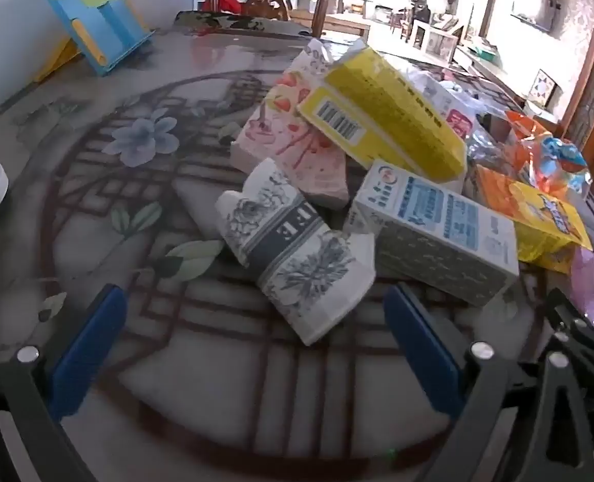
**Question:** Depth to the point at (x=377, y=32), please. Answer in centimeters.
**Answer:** 399.1cm, roughly.

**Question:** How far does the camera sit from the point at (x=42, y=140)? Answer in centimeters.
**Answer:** The camera is 22.2cm from the point at (x=42, y=140).

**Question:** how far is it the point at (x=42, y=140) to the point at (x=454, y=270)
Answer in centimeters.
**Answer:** That's roughly 36.3cm.

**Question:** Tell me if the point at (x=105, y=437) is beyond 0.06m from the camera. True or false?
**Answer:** true

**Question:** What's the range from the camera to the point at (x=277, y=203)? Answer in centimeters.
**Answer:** Its depth is about 14.8cm.

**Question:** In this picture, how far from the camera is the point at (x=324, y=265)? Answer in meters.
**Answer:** The camera is 0.137m from the point at (x=324, y=265).

